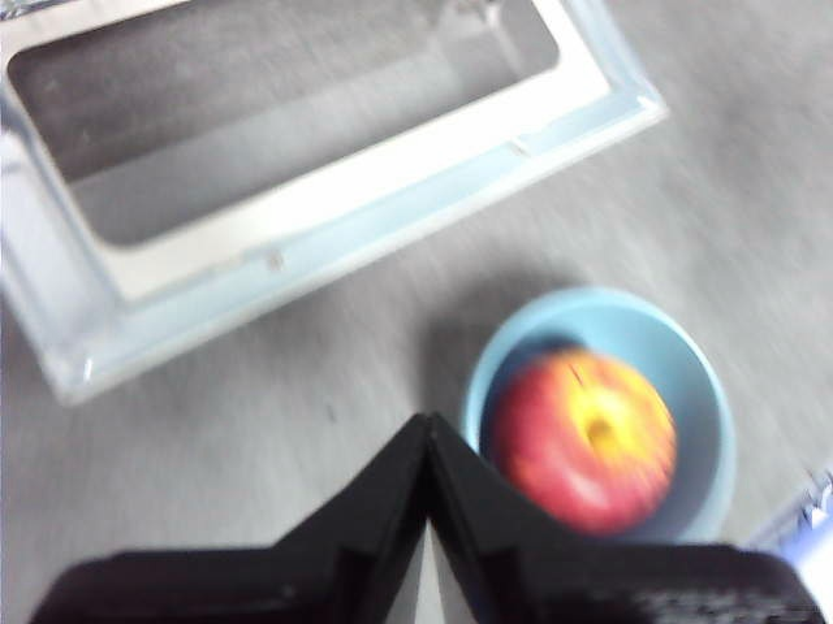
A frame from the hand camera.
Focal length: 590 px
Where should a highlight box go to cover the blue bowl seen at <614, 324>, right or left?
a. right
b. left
a
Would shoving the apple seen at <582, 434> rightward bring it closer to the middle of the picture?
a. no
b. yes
a
